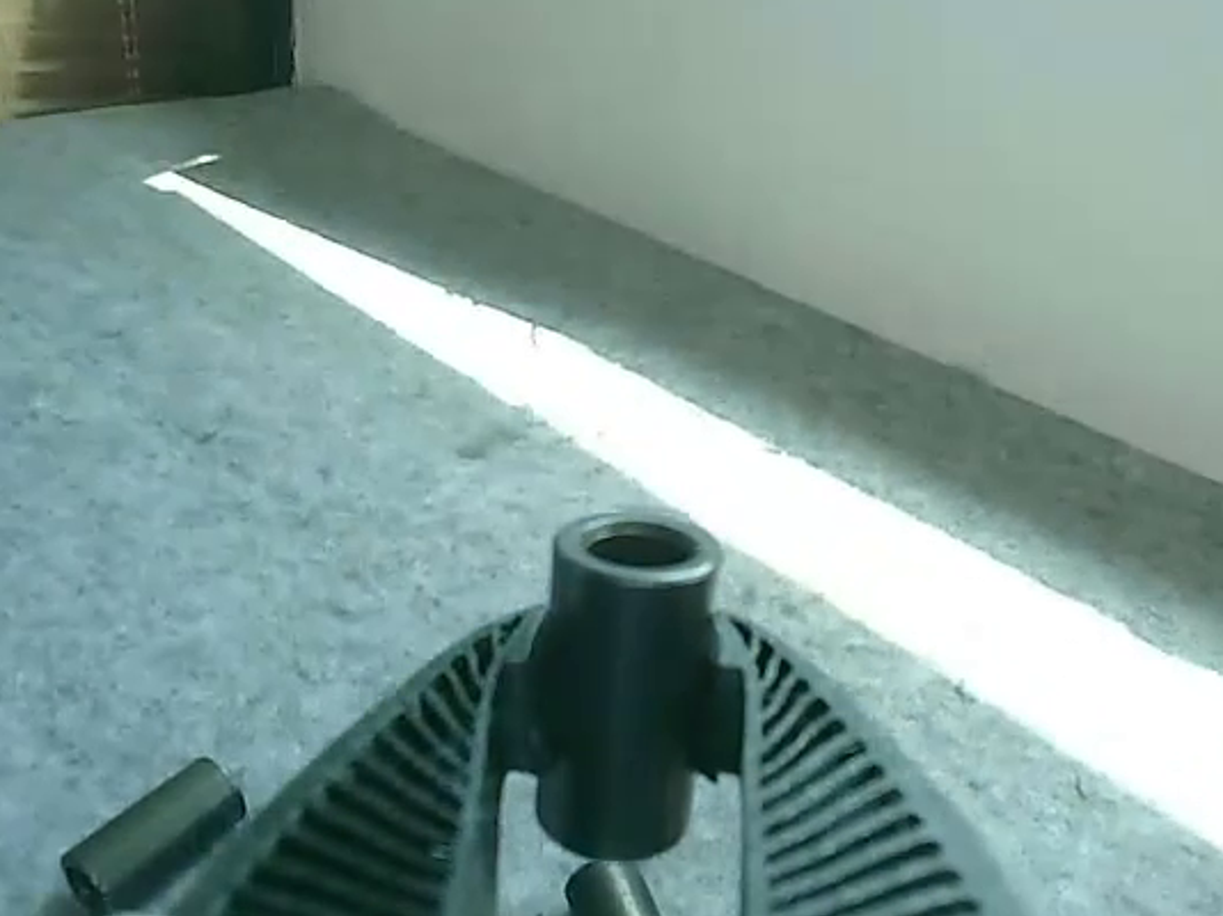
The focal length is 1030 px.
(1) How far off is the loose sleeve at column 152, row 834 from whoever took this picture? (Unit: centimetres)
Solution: Around 22.4 centimetres.
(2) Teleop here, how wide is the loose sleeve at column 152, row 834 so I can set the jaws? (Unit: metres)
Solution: It's about 0.018 metres across.
